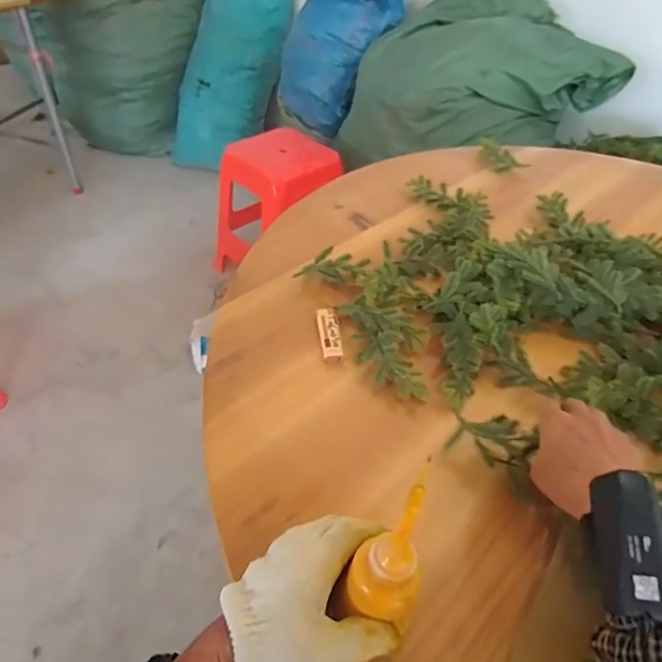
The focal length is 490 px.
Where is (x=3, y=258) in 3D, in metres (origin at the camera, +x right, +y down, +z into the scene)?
(-1.204, -0.268, 1.793)

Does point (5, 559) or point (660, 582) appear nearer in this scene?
point (660, 582)

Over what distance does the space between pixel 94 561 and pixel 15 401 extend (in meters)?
0.53

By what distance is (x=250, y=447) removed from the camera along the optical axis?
0.46 meters

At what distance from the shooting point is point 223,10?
82.28 inches

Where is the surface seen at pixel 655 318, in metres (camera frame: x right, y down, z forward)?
(0.380, -0.015, 0.571)

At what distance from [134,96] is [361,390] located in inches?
90.91

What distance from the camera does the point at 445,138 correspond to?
4.589 feet

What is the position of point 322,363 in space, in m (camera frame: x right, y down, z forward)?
(-0.009, 0.035, 0.533)

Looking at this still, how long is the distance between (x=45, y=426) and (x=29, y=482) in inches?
6.43

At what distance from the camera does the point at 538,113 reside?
4.543 feet

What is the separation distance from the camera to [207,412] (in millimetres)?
480

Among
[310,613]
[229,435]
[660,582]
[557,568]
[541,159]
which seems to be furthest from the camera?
[541,159]

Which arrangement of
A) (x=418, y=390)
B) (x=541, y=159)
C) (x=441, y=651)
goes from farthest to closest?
(x=541, y=159) > (x=418, y=390) > (x=441, y=651)

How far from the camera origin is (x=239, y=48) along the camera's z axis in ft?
6.56

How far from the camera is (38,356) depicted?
1483 millimetres

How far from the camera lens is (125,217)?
2.00m

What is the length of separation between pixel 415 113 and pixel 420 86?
0.250 ft

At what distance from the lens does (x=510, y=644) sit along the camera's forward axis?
357 millimetres

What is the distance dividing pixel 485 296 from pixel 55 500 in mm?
1092

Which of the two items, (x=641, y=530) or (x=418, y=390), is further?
(x=418, y=390)

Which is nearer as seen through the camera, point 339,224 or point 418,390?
point 418,390

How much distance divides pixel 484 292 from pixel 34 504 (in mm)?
1123
